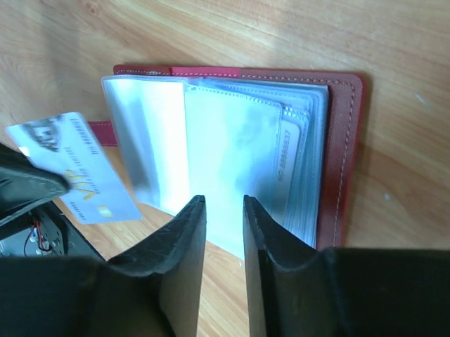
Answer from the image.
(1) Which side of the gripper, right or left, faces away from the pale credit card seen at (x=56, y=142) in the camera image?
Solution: Right.
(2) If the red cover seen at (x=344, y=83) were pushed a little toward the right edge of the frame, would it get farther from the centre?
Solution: Yes.
